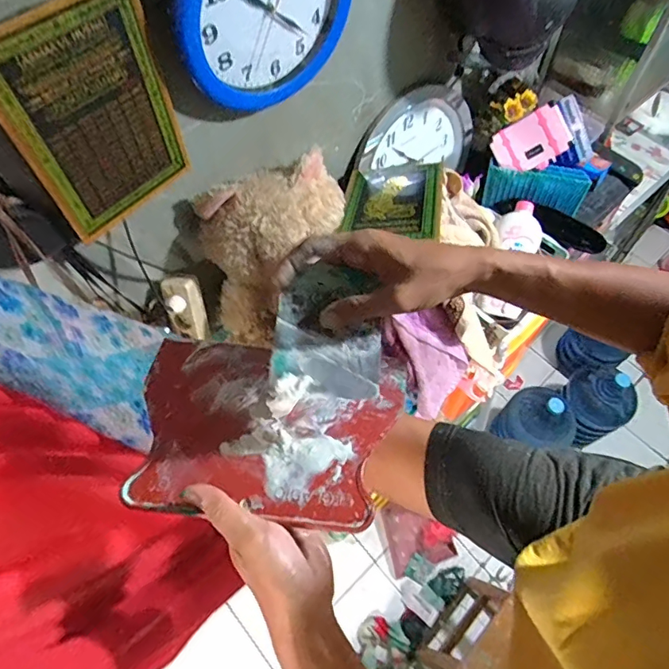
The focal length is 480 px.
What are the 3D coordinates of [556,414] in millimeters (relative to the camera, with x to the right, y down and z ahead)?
(859, 307, 1803)

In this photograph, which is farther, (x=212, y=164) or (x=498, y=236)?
(x=498, y=236)

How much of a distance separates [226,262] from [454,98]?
0.68m

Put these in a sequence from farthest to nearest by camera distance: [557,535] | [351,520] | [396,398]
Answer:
[557,535] > [396,398] > [351,520]

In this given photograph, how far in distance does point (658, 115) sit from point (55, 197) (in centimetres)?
228.7

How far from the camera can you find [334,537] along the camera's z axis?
6.504 feet

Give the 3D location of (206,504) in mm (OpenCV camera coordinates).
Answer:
(-84, 113, 339)

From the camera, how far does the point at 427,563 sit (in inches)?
77.58

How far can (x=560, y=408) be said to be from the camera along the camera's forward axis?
1759mm

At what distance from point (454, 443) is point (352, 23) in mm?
780

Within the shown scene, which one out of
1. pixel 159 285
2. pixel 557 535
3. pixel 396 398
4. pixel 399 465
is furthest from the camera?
pixel 159 285

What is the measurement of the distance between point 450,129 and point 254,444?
1038 mm

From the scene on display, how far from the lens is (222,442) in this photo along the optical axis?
383 millimetres

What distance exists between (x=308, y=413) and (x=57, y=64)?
0.47 meters

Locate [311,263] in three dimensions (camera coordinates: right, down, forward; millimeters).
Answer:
(-16, -54, 359)

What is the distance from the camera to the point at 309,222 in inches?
32.79

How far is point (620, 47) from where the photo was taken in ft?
4.14

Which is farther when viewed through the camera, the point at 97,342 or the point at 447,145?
the point at 447,145

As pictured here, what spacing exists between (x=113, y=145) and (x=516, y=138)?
2.916ft

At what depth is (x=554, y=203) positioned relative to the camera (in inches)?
45.51

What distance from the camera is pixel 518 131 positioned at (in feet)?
3.58

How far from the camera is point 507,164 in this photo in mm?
1127
